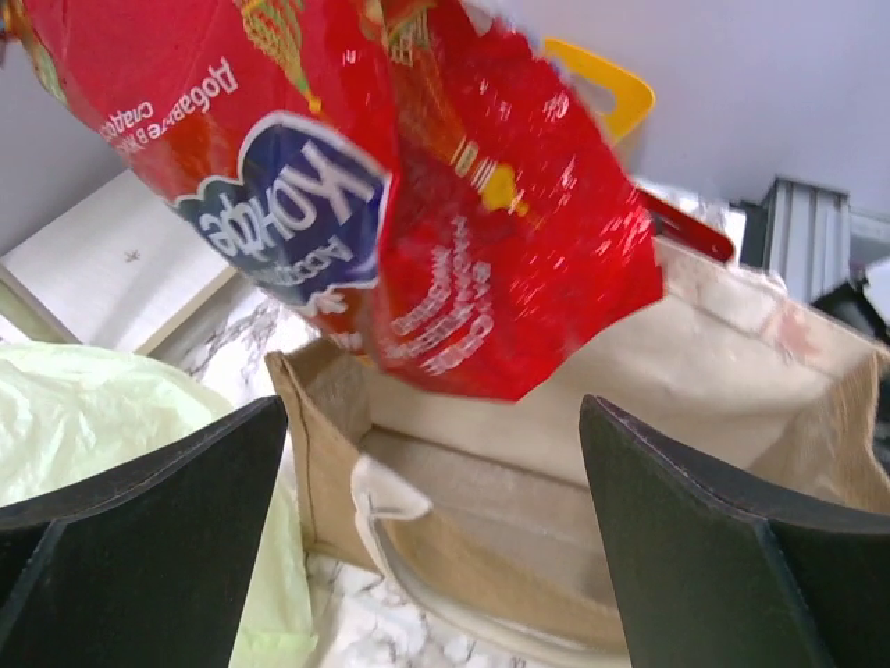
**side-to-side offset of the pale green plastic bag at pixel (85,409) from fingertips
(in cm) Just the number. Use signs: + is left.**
+21.2

